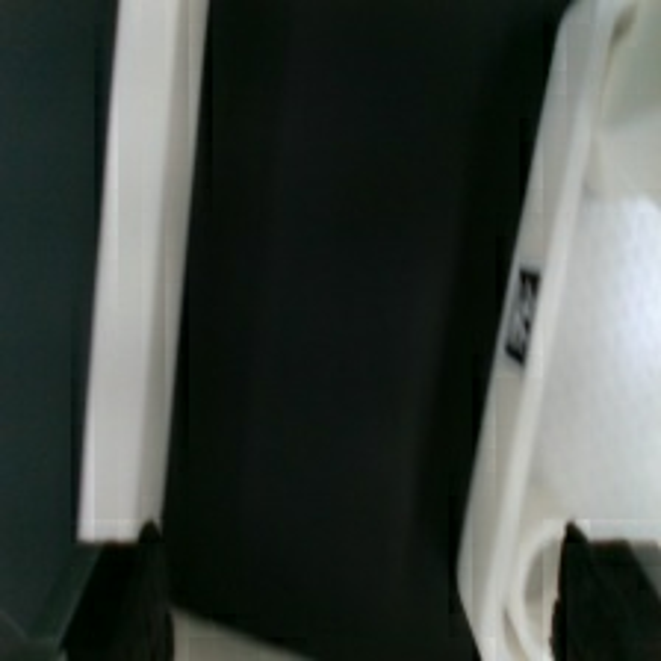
Where along the depth axis is the point at column 258, row 485, counting from the camera? Round it. Answer: Around 20 centimeters
Where along the depth axis is the point at column 464, row 385, counting from the camera? Round it. Answer: Around 19 centimeters
Where along the depth axis is the point at column 361, row 597, counting from the camera? Round it. Answer: Around 20 centimeters
Where along the depth axis is the point at column 482, row 624, counting from the camera? Round it. Answer: Around 17 centimeters
